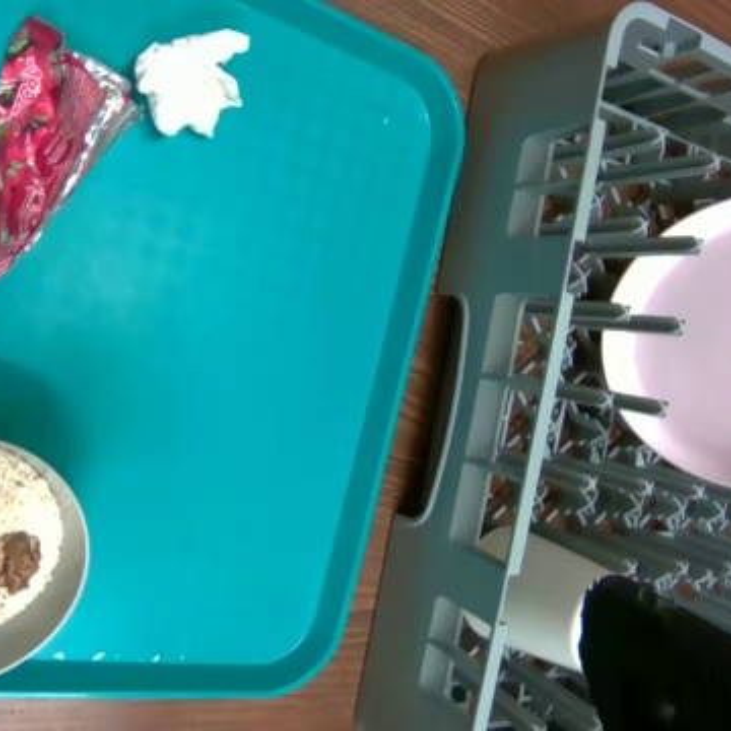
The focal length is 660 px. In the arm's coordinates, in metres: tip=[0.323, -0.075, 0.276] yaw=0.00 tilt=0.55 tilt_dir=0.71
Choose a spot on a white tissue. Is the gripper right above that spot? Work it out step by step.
White tissue: at (189, 88)
Spot straight below the gripper: (46, 377)
Offset right in the picture: about 0.071 m
Offset up in the picture: about 0.150 m
Picture right, in the arm's axes = (cos(yaw), sin(yaw)) = (cos(0.00), sin(0.00)) = (1.000, 0.000)
Picture up, in the arm's axes = (-sin(yaw), cos(yaw)) = (0.000, 1.000)
Move = offset right * picture right + offset up * picture up = 0.071 * (1.000, 0.000) + 0.150 * (0.000, 1.000) = (0.071, 0.150) m
New position = tip + move = (0.323, -0.075) + (0.071, 0.150) = (0.394, 0.075) m
Length of the move = sqrt(0.071^2 + 0.150^2) = 0.166 m
Lined up (within 0.02 m)? 0.166 >= 0.02, so no
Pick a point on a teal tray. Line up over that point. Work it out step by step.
Teal tray: at (179, 354)
Spot straight below the gripper: (46, 377)
Offset right in the picture: about 0.073 m
Offset up in the picture: about 0.010 m
Picture right, in the arm's axes = (cos(yaw), sin(yaw)) = (cos(0.00), sin(0.00)) = (1.000, 0.000)
Picture up, in the arm's axes = (-sin(yaw), cos(yaw)) = (0.000, 1.000)
Move = offset right * picture right + offset up * picture up = 0.073 * (1.000, 0.000) + 0.010 * (0.000, 1.000) = (0.073, 0.010) m
New position = tip + move = (0.323, -0.075) + (0.073, 0.010) = (0.396, -0.065) m
Length of the move = sqrt(0.073^2 + 0.010^2) = 0.074 m
Lined up to begin with (within 0.02 m)? 0.074 >= 0.02, so no
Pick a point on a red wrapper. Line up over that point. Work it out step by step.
Red wrapper: at (61, 110)
Spot straight below the gripper: (46, 377)
Offset right in the picture: about 0.008 m
Offset up in the picture: about 0.133 m
Picture right, in the arm's axes = (cos(yaw), sin(yaw)) = (cos(0.00), sin(0.00)) = (1.000, 0.000)
Picture up, in the arm's axes = (-sin(yaw), cos(yaw)) = (0.000, 1.000)
Move = offset right * picture right + offset up * picture up = 0.008 * (1.000, 0.000) + 0.133 * (0.000, 1.000) = (0.008, 0.133) m
New position = tip + move = (0.323, -0.075) + (0.008, 0.133) = (0.331, 0.058) m
Length of the move = sqrt(0.008^2 + 0.133^2) = 0.133 m
Lined up to begin with (within 0.02 m)? 0.133 >= 0.02, so no
